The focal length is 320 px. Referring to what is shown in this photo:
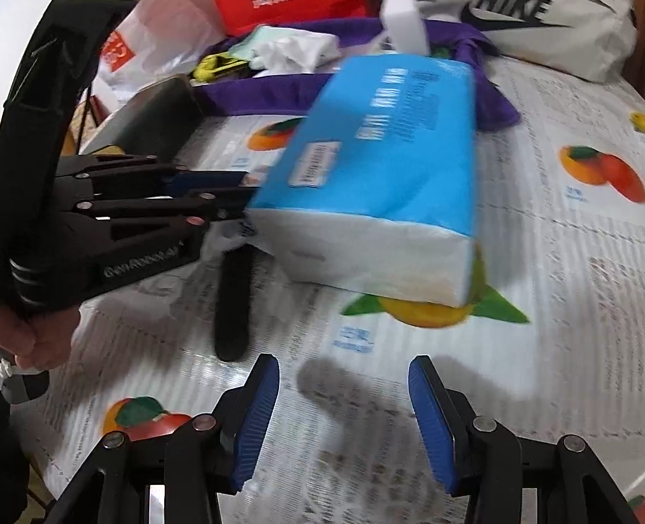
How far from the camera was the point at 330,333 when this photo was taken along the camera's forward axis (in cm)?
14.2

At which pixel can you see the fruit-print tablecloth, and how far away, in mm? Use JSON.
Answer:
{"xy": [594, 266], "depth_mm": 126}

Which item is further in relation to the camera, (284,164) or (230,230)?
(230,230)

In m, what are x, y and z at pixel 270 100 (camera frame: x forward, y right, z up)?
(0.260, -0.049, 0.148)

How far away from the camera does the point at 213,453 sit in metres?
0.066

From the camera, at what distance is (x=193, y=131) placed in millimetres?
293

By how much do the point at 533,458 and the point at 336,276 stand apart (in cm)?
10.8

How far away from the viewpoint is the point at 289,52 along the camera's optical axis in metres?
0.270

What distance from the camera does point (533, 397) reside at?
10.3cm

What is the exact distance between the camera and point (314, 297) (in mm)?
155

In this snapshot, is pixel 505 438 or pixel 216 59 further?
pixel 216 59

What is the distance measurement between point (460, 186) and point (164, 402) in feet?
0.557

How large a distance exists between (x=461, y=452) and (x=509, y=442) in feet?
0.043

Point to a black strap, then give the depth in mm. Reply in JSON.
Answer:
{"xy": [231, 308], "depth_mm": 161}

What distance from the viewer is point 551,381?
0.104m

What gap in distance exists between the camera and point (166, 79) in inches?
10.44

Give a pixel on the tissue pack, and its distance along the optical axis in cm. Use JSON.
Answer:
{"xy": [378, 158], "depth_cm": 11.6}

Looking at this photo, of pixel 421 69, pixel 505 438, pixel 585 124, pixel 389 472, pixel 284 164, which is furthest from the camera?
pixel 585 124

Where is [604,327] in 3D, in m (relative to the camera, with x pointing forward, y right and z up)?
(0.107, 0.138, -0.030)

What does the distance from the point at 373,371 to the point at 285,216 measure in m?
0.073
